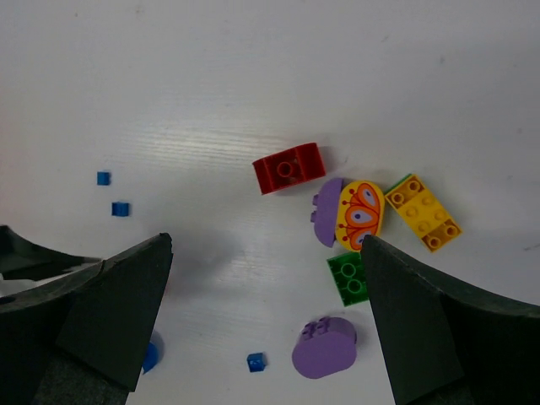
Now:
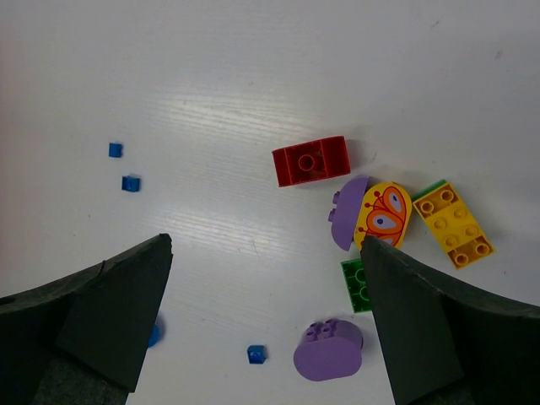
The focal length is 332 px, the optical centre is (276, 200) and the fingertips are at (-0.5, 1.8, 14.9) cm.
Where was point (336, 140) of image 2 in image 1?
[309, 147]
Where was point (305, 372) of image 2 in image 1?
[303, 371]
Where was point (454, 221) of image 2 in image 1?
[423, 208]
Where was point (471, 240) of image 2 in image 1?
[440, 223]
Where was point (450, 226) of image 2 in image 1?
[421, 213]
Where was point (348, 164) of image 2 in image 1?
[323, 167]
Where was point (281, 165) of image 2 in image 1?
[262, 174]
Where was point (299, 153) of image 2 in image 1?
[278, 162]
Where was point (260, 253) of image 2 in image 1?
[250, 261]
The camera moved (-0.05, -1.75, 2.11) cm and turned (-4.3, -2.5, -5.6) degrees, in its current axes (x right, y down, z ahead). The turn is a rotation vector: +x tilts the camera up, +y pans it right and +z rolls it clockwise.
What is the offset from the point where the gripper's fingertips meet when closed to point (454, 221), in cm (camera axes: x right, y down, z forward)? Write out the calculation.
In image 1: (423, 208)
Lens distortion: small
Corrected for the turn = (423, 208) rotated by (4.3, 2.5, 5.6) degrees = (440, 198)
Shift in y = 198 − 221 = -23 px
Pixels from centre = 198 − 200 = -2 px
Depth = (focal length × move down − pixels from centre × move ahead) / shift = (332 × (-1.75) − (-2) × 2.11) / (-23) = (-581 − (-4.22)) / (-23) = -576.78 / (-23) = 25.1 cm
Right of the camera = (x − centre x) × depth / focal length = (454 − 276) × 25.1 / 332 = 13.5 cm
Down from the camera = (y − centre y) × depth / focal length = (221 − 200) × 25.1 / 332 = 1.6 cm
From the fingertips = (right, down, depth) − fingertips = (13.5, 1.6, 25.1) − (-0.5, 1.8, 14.9) = (14.0, -0.2, 10.2) cm
Would closing now pinch that exact spot? no
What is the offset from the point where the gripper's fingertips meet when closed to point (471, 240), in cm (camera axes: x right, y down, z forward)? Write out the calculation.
In image 1: (440, 223)
Lens distortion: small
Corrected for the turn = (440, 223) rotated by (4.3, 2.5, 5.6) degrees = (456, 215)
Shift in y = 215 − 240 = -25 px
Pixels from centre = 215 − 200 = 15 px
Depth = (focal length × move down − pixels from centre × move ahead) / shift = (332 × (-1.75) − 15 × 2.11) / (-25) = (-581 − 31.65) / (-25) = -612.65 / (-25) = 24.5 cm
Right of the camera = (x − centre x) × depth / focal length = (471 − 276) × 24.5 / 332 = 14.4 cm
Down from the camera = (y − centre y) × depth / focal length = (240 − 200) × 24.5 / 332 = 3.0 cm
From the fingertips = (right, down, depth) − fingertips = (14.4, 3.0, 24.5) − (-0.5, 1.8, 14.9) = (14.9, 1.2, 9.6) cm
Would closing now pinch that exact spot? no
